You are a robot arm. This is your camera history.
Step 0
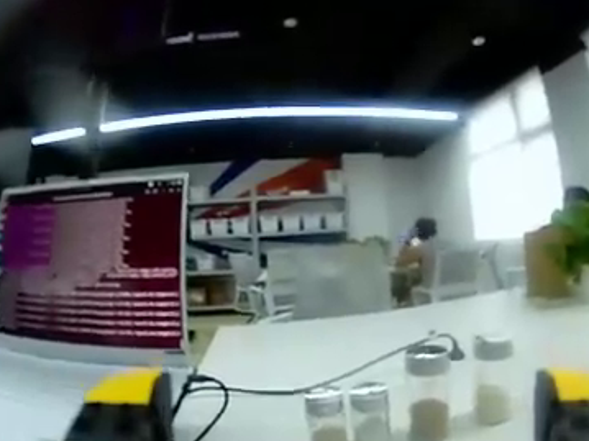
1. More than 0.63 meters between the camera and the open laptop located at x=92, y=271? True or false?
false
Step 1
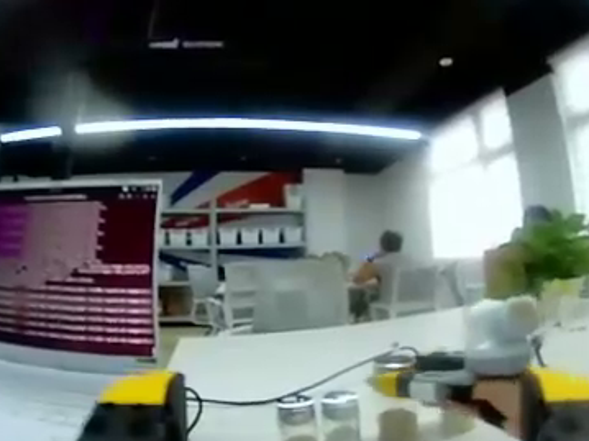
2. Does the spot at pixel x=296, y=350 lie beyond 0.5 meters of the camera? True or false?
true
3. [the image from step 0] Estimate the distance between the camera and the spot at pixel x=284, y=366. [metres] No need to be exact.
0.7
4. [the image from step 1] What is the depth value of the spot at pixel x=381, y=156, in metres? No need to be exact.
5.4
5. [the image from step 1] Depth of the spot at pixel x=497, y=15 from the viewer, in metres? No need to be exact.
2.0
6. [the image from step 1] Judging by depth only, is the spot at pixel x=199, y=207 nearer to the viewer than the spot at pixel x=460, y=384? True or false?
false
